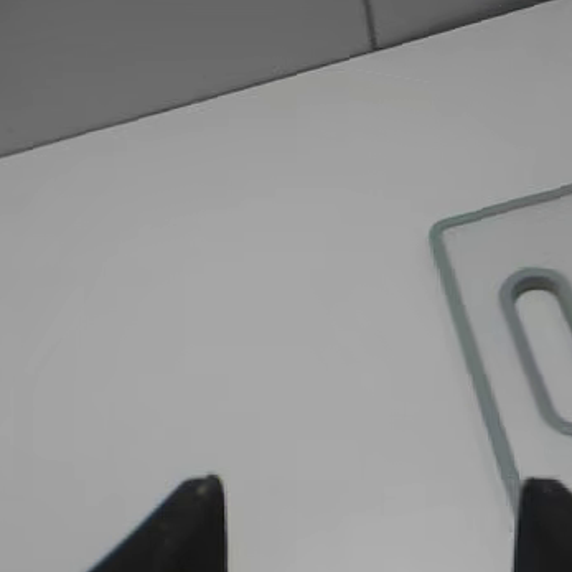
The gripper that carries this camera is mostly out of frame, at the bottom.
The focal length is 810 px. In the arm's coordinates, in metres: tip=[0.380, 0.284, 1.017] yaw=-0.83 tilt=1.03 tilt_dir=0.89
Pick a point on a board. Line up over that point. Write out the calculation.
Board: pixel (516, 431)
Going straight down, the gripper lands: below the image
Error right in the image ≈ 0.020 m
Error up in the image ≈ 0.157 m
Image right, in the arm's axes = (cos(yaw), sin(yaw)) = (cos(-0.83), sin(-0.83)) = (0.675, -0.738)
Image up, in the arm's axes = (-sin(yaw), cos(yaw)) = (0.738, 0.675)
Move = error right × image right + error up × image up = 0.020 × (0.675, -0.738) + 0.157 × (0.738, 0.675) = (0.129, 0.091) m
Target = tip + move = (0.380, 0.284) + (0.129, 0.091) = (0.509, 0.375) m
Length of the move = √(0.129² + 0.091²) = 0.158 m
Already lined up (within 0.02 m)? 0.158 ≥ 0.02, so no
